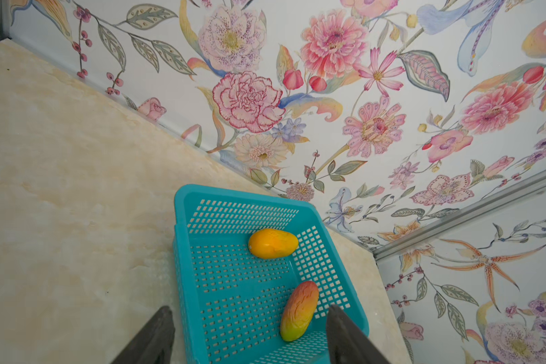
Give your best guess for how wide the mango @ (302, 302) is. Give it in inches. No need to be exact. 2 in.
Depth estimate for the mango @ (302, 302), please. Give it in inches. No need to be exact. 17 in.
